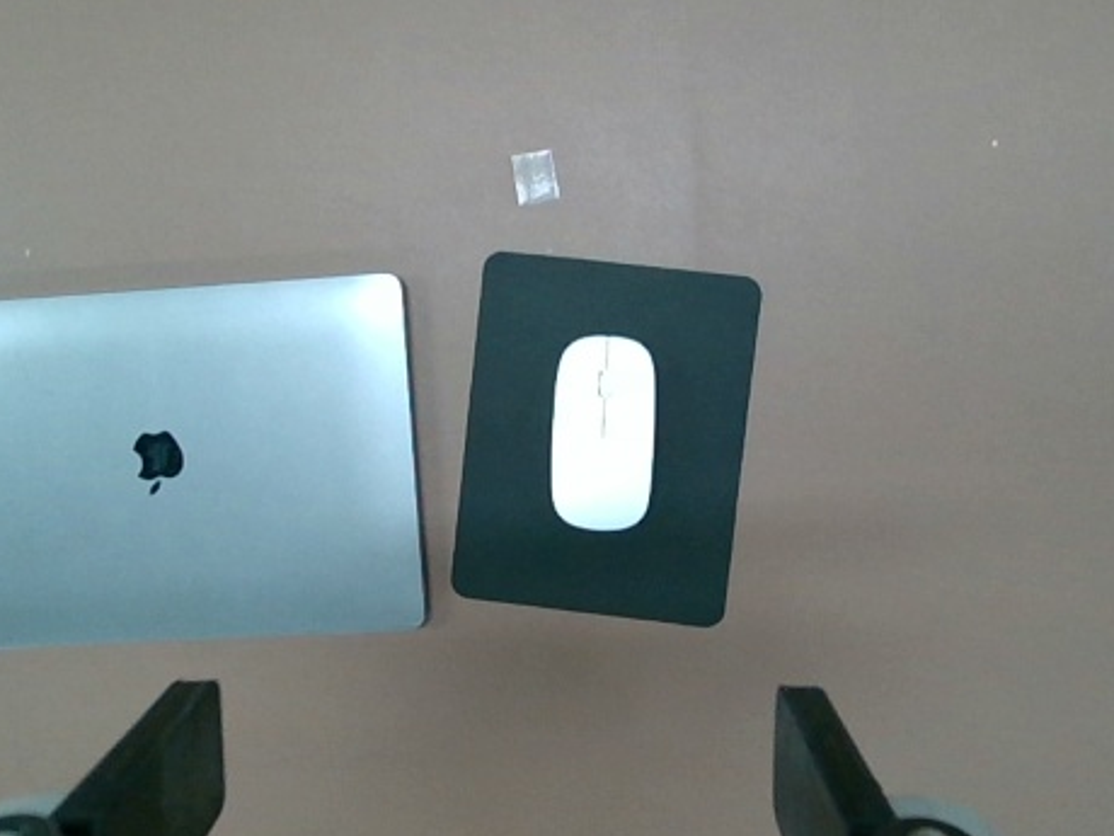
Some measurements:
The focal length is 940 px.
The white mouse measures 57mm across.
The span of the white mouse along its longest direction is 111mm.
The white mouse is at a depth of 539mm.
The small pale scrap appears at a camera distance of 552mm.
